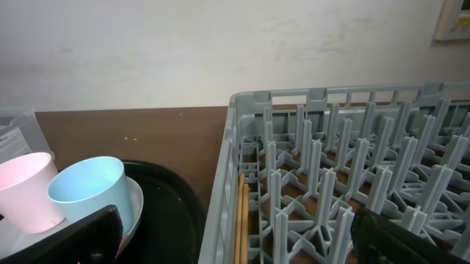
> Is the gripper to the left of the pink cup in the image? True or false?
False
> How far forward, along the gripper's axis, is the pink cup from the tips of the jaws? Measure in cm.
13.8
